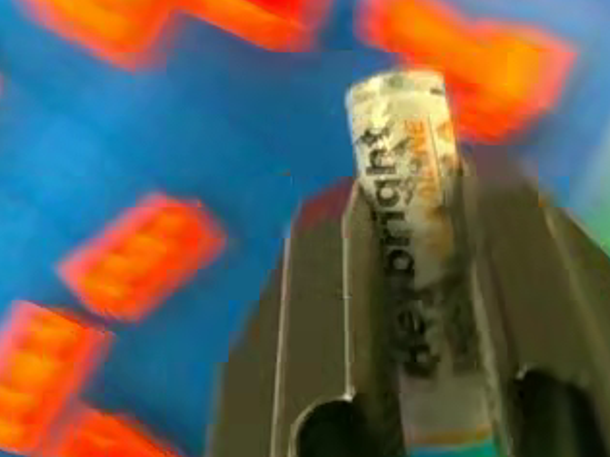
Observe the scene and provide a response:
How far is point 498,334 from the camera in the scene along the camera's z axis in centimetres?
6.6

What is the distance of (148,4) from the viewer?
0.656 ft

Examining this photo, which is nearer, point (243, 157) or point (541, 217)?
point (541, 217)

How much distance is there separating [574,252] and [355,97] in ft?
0.12

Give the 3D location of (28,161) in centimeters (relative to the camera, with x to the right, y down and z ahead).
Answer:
(-7.0, -1.7, 19.6)

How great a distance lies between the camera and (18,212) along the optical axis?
0.19 meters

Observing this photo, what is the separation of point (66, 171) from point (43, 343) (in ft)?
0.14

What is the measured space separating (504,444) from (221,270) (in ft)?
0.46

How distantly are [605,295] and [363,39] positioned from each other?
0.503 ft

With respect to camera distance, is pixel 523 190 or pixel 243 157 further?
pixel 243 157

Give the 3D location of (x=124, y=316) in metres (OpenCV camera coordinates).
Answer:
(-0.044, 0.021, 0.192)

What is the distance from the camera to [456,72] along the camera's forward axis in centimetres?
20.0

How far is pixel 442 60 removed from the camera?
20.1 cm

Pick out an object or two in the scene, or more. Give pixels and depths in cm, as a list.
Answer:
- silver battery (399, 136): 9.4 cm

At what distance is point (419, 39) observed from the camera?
203 millimetres

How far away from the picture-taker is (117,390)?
18.8 centimetres

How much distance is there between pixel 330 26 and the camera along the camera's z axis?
21.1cm
